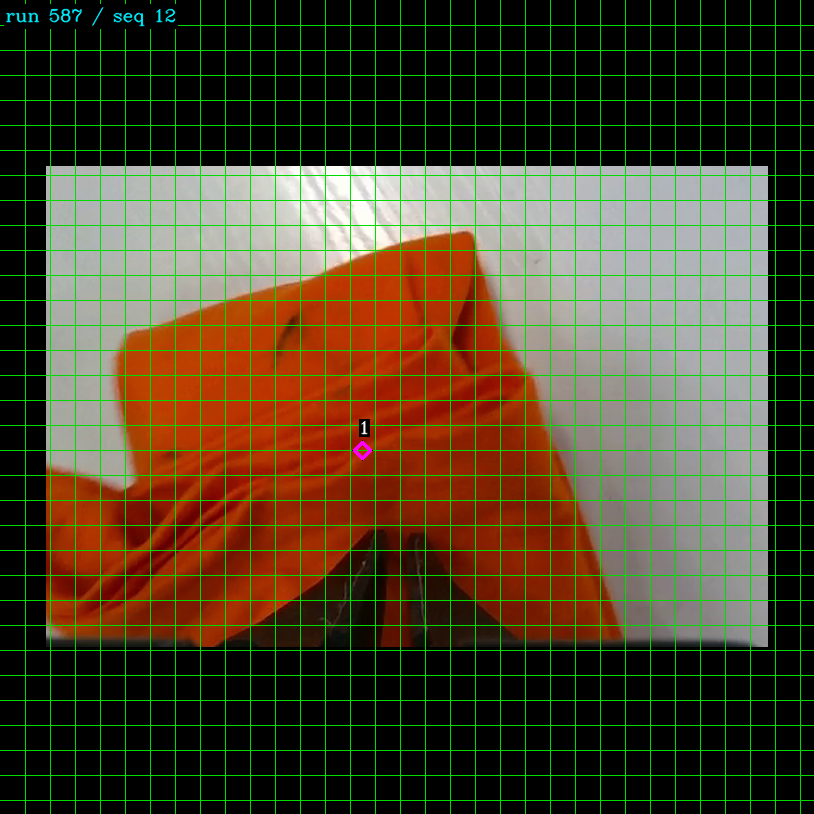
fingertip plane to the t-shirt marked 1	1 centimeter
